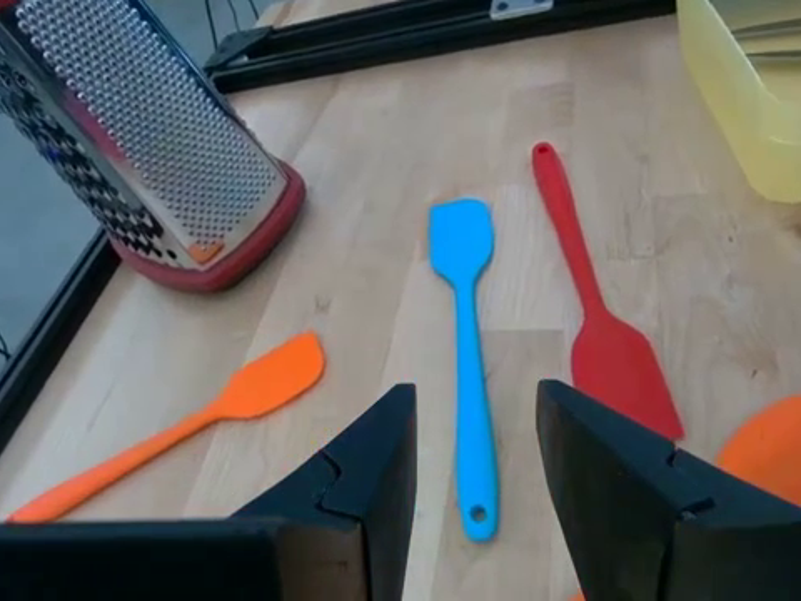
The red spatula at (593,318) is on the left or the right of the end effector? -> right
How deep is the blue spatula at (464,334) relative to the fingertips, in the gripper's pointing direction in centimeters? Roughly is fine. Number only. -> 17
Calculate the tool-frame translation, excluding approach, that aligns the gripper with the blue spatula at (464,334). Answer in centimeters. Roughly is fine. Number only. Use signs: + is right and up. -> 1, -6
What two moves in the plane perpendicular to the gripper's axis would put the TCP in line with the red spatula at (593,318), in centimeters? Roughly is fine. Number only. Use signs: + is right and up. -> 8, -4
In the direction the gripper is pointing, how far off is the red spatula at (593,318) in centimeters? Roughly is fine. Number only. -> 16
